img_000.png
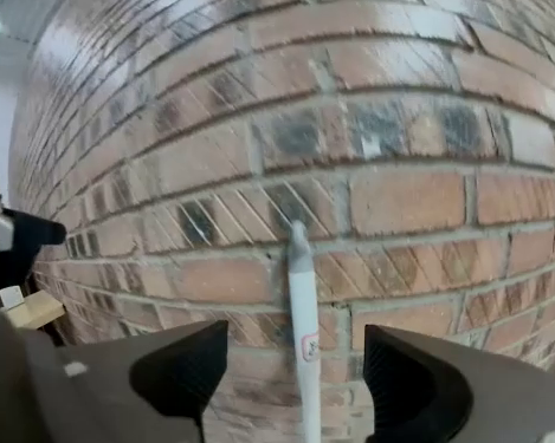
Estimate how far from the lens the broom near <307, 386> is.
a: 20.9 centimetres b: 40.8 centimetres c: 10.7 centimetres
c
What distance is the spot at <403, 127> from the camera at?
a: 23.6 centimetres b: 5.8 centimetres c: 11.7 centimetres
c
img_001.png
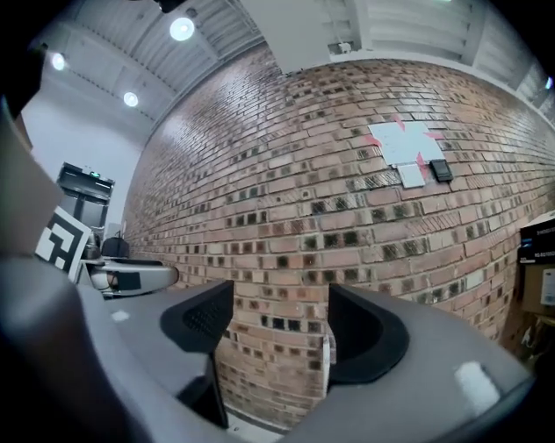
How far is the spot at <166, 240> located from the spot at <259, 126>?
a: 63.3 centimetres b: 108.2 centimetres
b
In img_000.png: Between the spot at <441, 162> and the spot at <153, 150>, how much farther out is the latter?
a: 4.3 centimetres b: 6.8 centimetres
b
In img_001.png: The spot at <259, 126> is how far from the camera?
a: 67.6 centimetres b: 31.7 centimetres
a
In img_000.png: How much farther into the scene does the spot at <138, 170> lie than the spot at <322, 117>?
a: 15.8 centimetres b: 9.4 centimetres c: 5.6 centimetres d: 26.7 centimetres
c
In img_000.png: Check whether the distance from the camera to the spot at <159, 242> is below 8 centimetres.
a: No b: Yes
a
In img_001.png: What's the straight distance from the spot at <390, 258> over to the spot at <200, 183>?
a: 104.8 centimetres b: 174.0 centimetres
a
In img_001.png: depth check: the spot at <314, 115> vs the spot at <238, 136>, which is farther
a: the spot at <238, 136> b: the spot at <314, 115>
a
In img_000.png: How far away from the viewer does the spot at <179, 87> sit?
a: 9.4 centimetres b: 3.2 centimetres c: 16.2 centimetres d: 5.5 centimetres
c
